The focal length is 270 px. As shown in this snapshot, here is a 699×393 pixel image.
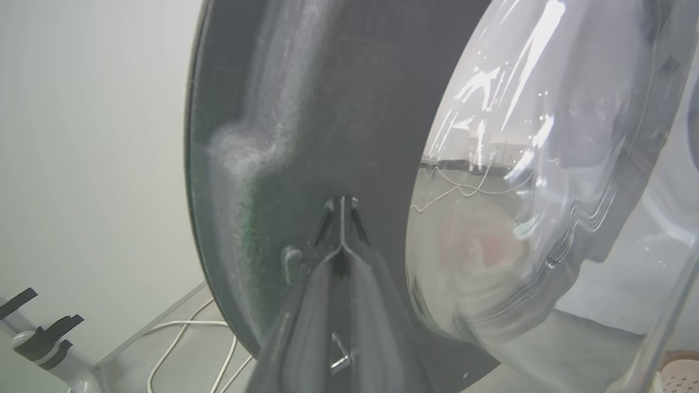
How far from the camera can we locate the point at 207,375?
67.3 cm

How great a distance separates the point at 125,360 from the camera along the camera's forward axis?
0.742m

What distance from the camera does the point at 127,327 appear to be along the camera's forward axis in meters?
0.738

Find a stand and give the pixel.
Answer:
(44, 340)

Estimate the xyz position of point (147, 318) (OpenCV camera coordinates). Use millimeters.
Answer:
(-598, 389, 777)

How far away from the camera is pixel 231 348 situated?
0.722 m

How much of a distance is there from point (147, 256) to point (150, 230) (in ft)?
0.257

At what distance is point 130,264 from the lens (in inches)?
28.06

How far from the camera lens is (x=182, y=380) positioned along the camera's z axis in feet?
2.206

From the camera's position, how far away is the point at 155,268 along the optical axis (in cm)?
76.6

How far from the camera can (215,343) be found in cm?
74.8

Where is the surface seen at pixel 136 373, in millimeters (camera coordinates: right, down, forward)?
(-583, 510, 704)
